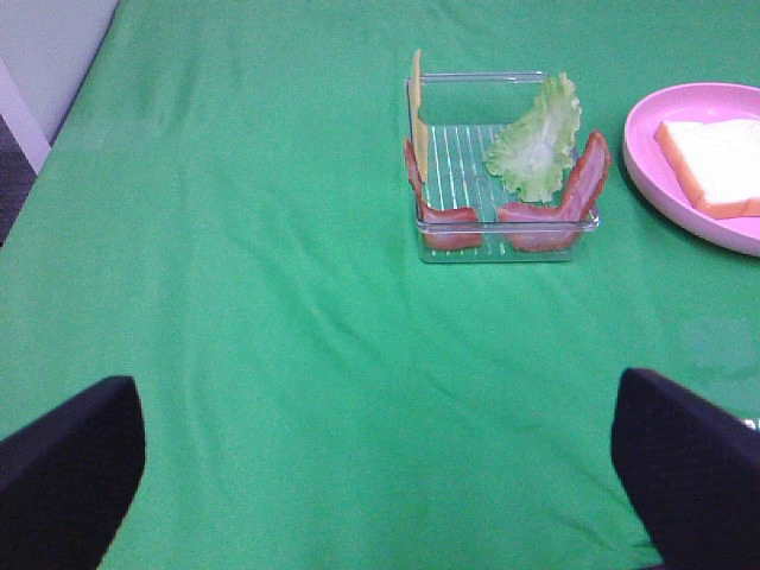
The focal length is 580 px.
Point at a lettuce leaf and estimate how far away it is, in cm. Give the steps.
Location: (531, 153)
Endpoints: (506, 188), (579, 104)
Apparent span = √((579 − 506)² + (188 − 104)²) = 111 px
Real span ≈ 9.0 cm
Depth = focal length × real span ÷ apparent span = 580 × 9.0 ÷ 111 = 47.0 cm
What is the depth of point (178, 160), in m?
0.537
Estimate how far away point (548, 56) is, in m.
0.649
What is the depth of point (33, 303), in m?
0.436
